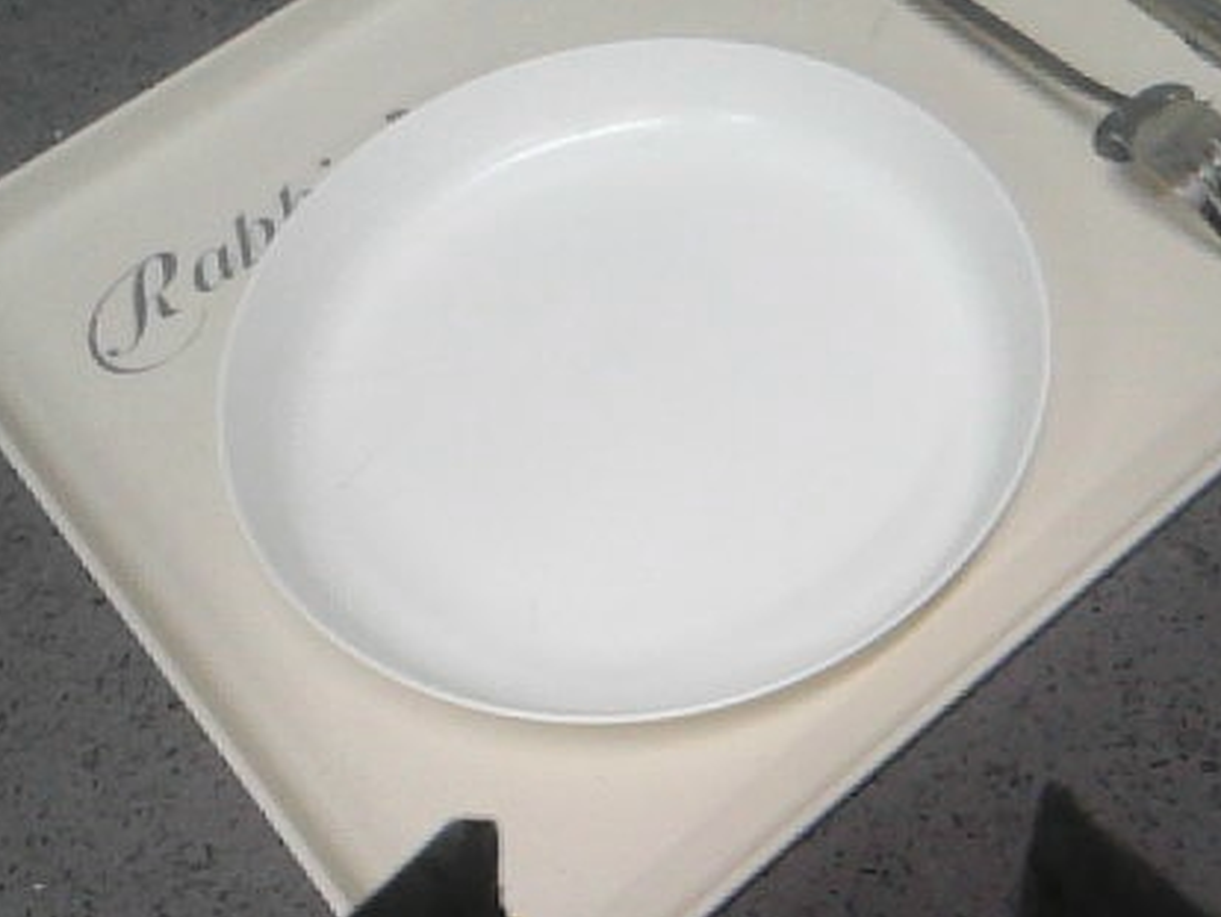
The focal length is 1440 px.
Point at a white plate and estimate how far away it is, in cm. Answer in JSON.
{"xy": [638, 370], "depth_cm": 33.9}
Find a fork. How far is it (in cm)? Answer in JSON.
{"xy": [1175, 140], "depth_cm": 34.3}
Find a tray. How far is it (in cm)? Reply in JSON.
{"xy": [75, 290], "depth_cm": 36.9}
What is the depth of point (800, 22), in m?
0.391
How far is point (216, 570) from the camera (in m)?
0.326
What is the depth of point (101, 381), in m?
0.354
